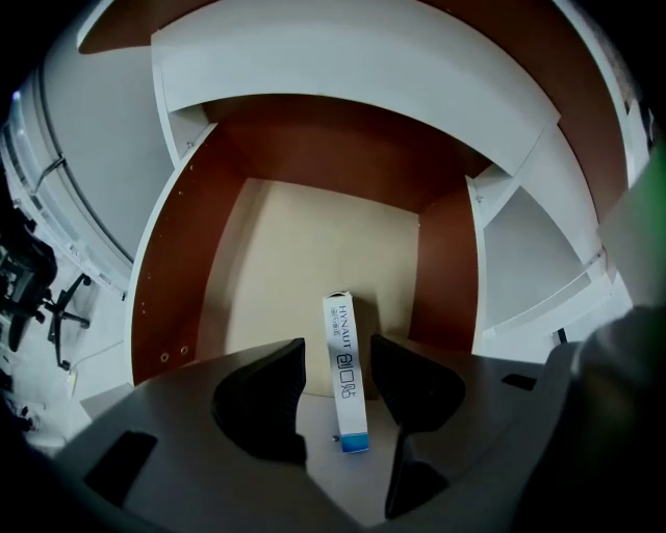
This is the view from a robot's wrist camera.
which of the spot at [292, 156] and the spot at [253, 185] does the camera see from farther away
[a] the spot at [292, 156] [b] the spot at [253, 185]
b
Distance of the desk drawer near [276, 245] from the lens?
[a] 0.197 m [b] 0.285 m
a
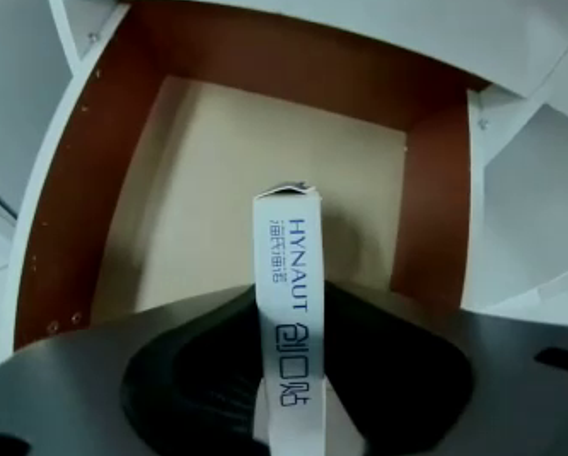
which of the open drawer near [220, 149] and the box near [285, 250] does the camera see from farther away
[a] the box [b] the open drawer
b
Distance of the spot at [316, 354] from the lens?
[a] 0.212 m [b] 0.102 m
b
